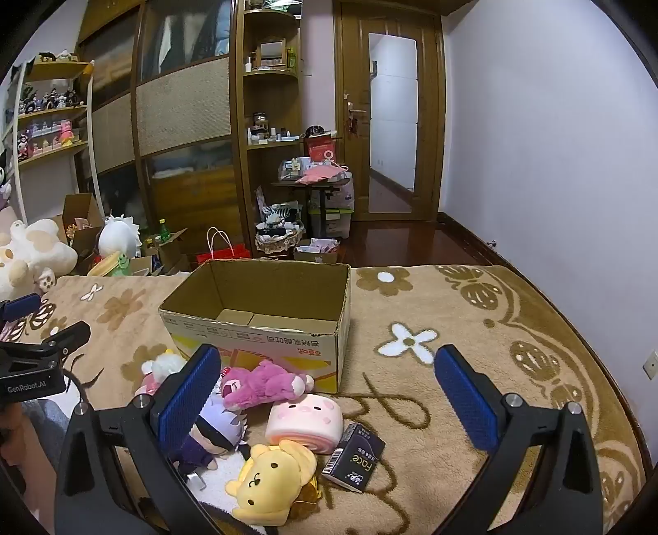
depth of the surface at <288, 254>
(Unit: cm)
139.7

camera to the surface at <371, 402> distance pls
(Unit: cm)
28.3

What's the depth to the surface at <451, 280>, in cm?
50.3

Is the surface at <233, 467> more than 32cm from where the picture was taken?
no

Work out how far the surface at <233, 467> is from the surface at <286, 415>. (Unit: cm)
9.9

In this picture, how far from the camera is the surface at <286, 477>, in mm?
174

